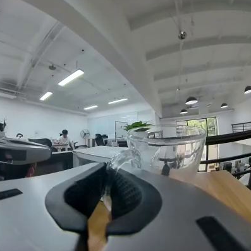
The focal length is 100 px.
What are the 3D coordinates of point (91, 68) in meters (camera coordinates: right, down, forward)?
(-1.398, -2.451, 3.481)

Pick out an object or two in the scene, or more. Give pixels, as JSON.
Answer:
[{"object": "cup", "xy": [167, 145]}]

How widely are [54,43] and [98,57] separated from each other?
163.7cm

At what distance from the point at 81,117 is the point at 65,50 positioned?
5221mm

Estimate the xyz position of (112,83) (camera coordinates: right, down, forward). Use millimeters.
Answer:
(-707, -2388, 5107)

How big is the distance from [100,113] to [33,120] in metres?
4.553

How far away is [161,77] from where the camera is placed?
447.8 centimetres

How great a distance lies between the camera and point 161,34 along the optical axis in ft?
7.270

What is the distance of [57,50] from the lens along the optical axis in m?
2.050

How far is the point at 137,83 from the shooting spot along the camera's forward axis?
7.141 ft

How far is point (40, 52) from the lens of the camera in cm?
170.9

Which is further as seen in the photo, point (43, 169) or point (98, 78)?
point (98, 78)

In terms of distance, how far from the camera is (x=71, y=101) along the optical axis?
589.0cm

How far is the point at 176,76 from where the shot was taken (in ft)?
14.163

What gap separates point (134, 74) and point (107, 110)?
5210mm

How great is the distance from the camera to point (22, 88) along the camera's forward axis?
3.183m

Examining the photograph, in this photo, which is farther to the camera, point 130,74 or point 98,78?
point 98,78

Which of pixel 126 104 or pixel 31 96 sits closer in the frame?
pixel 31 96
